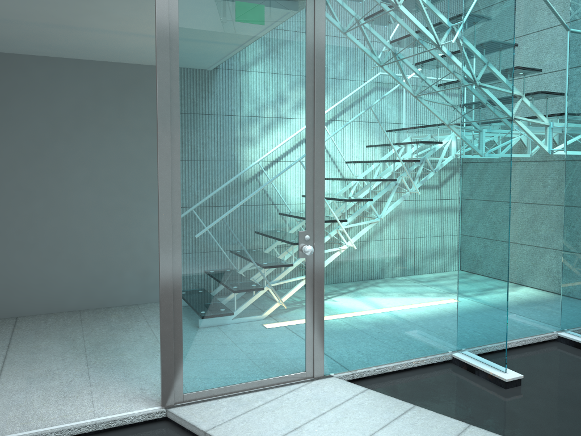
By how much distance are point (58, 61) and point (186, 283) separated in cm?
247

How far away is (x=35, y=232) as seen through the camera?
3896 millimetres

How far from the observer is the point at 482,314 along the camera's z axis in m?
2.93

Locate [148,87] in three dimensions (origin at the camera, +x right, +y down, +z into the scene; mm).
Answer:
(-1184, -939, 4189)

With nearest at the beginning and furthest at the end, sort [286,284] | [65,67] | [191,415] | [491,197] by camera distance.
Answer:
[191,415] < [286,284] < [491,197] < [65,67]

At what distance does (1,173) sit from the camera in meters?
3.78

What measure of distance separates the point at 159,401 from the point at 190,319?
0.44 metres

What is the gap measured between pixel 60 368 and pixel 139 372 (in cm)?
48

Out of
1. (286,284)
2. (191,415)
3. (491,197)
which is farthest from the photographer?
(491,197)

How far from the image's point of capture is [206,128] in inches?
94.6

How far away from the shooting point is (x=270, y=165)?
255 centimetres

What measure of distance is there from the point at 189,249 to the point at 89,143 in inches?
82.5

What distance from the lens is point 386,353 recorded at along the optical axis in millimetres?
2908

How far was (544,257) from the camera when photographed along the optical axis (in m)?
3.42

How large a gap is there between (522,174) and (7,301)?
12.6 ft

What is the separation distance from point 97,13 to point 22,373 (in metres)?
2.05

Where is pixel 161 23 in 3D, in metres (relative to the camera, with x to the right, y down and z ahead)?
(-0.58, -0.80, 2.28)

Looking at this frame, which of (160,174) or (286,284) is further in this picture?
(286,284)

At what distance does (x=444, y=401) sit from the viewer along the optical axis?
101 inches

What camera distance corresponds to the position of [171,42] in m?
2.31

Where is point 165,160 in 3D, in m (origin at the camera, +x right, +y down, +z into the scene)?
(-0.57, -0.18, 2.32)

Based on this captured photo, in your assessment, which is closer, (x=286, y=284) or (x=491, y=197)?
(x=286, y=284)

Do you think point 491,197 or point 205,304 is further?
point 491,197
